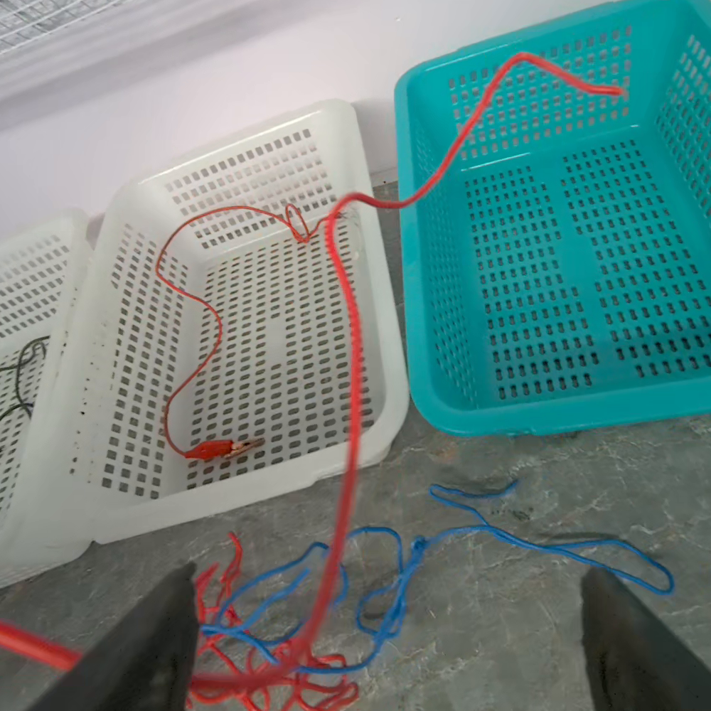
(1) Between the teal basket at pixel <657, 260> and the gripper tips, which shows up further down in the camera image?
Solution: the gripper tips
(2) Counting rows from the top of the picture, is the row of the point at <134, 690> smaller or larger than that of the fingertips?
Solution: larger
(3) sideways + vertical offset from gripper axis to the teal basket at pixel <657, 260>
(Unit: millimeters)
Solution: right: 223; down: 45
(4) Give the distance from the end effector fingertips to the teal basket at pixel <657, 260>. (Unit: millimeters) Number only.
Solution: 380
